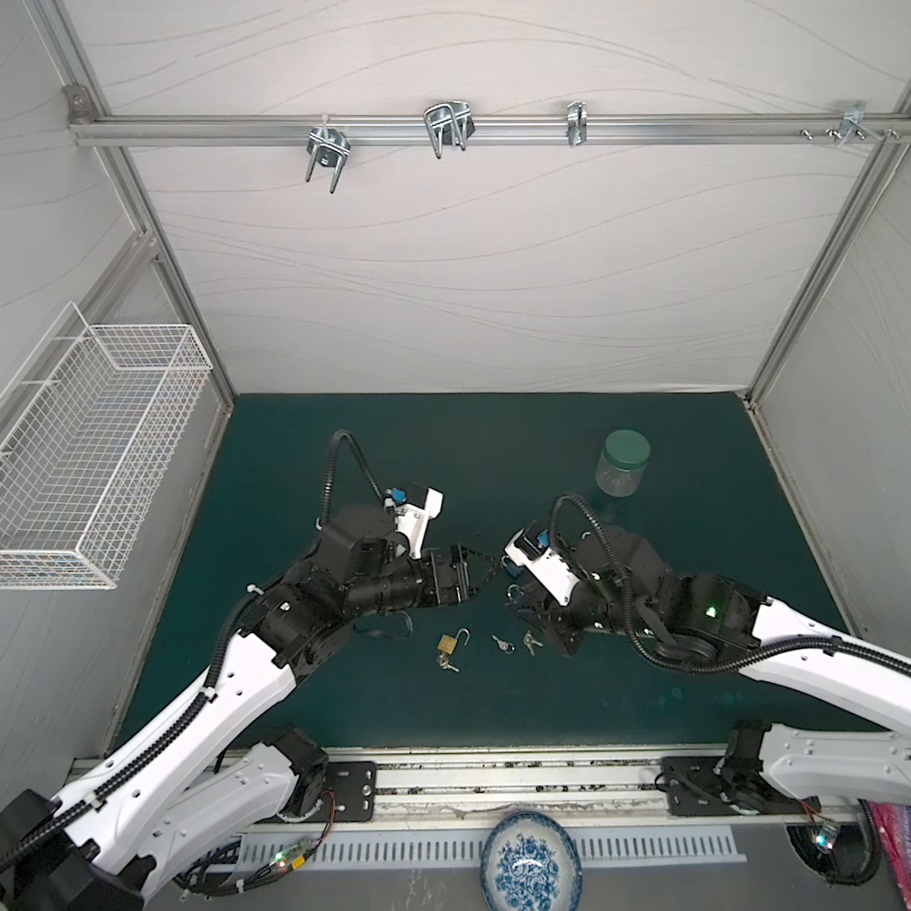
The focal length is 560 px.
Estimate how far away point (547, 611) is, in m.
0.625
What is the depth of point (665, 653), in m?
0.527
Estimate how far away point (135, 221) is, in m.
0.920
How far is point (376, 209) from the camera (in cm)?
92.8
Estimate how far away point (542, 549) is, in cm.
61.3
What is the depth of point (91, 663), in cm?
81.6
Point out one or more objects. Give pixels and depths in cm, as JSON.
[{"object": "brass padlock with keys", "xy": [446, 645], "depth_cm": 87.5}, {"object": "aluminium base rail", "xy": [439, 786], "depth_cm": 76.7}, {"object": "white wire basket", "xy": [58, 480], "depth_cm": 69.8}, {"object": "blue white patterned plate", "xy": [529, 862], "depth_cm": 69.6}, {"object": "clear jar green lid", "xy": [619, 471], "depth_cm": 102.7}, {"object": "white slotted cable duct", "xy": [405, 847], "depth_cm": 71.4}]
